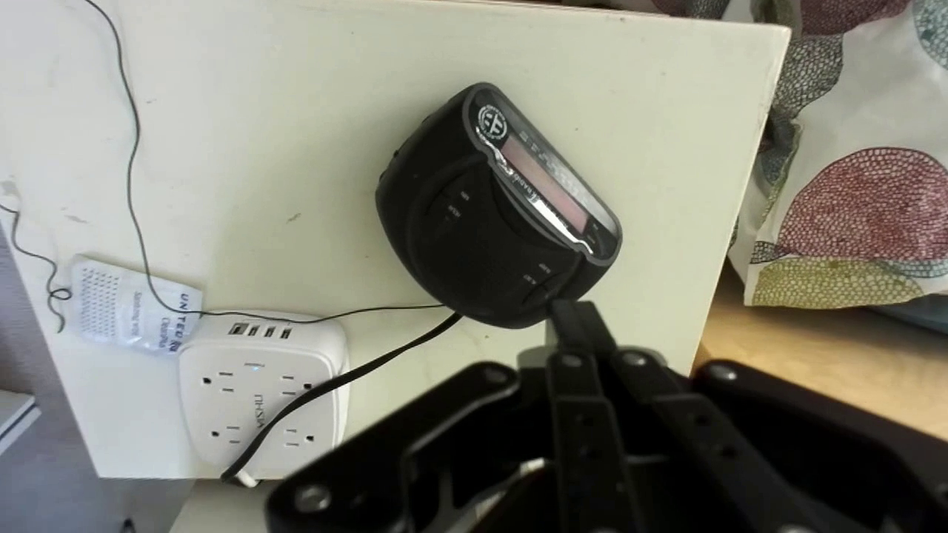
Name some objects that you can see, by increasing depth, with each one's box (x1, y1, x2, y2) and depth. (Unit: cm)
1. black alarm clock: [376, 83, 622, 328], 28.6 cm
2. white power strip: [179, 316, 349, 479], 34.0 cm
3. white wipe packet: [67, 256, 202, 355], 35.5 cm

